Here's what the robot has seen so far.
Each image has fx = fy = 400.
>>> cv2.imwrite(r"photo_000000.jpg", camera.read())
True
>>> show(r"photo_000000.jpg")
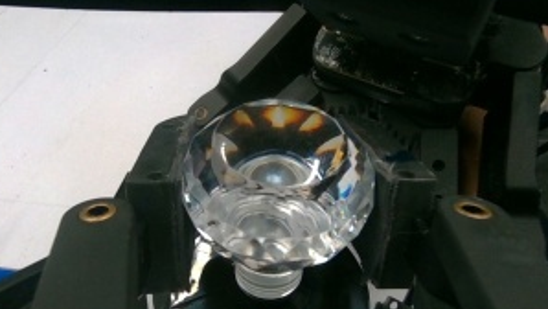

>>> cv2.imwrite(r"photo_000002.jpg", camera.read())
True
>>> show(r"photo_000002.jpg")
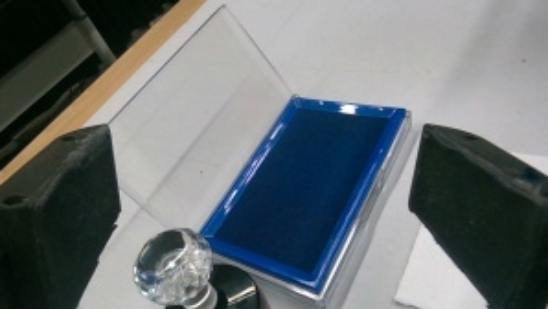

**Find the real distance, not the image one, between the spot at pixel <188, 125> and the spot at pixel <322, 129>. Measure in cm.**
about 9.4 cm

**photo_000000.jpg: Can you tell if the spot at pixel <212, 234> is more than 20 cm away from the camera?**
no

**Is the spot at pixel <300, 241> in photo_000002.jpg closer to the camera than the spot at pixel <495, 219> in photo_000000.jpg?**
no

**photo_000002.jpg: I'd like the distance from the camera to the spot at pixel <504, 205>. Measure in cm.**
about 7.8 cm

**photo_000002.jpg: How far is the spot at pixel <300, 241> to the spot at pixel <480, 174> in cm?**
about 14.1 cm

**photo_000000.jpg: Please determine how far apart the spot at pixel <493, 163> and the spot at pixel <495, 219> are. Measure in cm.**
about 4.8 cm

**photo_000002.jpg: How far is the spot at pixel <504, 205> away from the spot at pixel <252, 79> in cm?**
about 25.1 cm

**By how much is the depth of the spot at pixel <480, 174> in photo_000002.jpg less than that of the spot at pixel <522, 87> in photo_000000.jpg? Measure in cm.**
2.9 cm

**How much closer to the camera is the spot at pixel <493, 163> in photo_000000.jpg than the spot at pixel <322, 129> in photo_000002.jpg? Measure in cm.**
15.8 cm

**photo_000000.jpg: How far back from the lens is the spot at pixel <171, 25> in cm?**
about 42.0 cm

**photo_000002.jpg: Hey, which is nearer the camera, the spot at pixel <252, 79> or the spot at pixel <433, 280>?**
the spot at pixel <433, 280>

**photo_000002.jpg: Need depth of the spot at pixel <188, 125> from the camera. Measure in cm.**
about 28.2 cm

